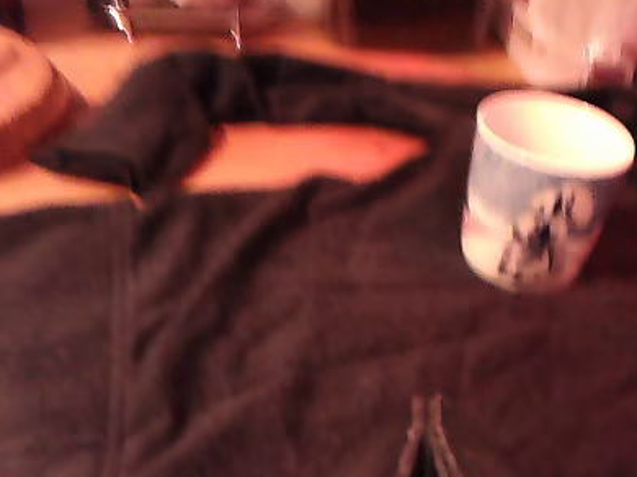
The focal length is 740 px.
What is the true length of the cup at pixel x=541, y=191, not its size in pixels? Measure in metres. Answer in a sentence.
The object referred to as the cup at pixel x=541, y=191 is roughly 0.112 metres long.
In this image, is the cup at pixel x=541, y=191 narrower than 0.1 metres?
yes
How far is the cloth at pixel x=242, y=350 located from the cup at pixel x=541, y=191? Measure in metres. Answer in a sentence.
Taking depth into account, the cloth at pixel x=242, y=350 and the cup at pixel x=541, y=191 are 0.163 metres apart.
